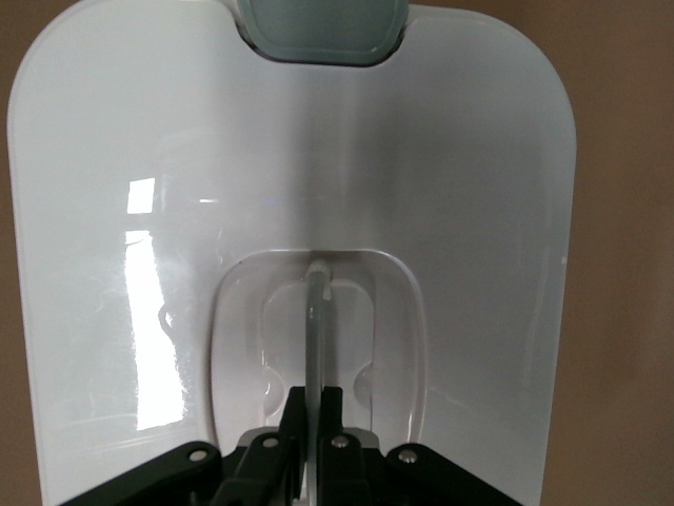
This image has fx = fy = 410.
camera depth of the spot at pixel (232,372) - 17.5 cm
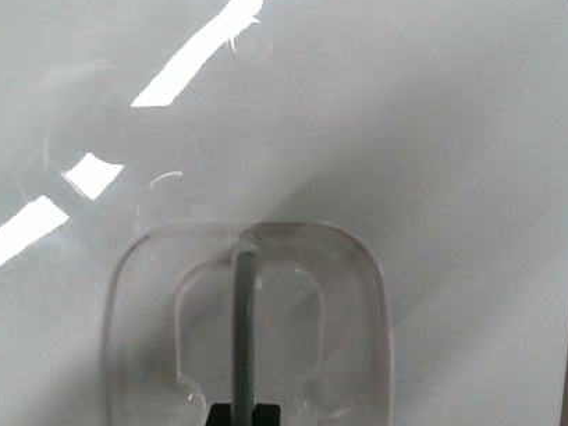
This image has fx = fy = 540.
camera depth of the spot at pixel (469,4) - 17.3 cm
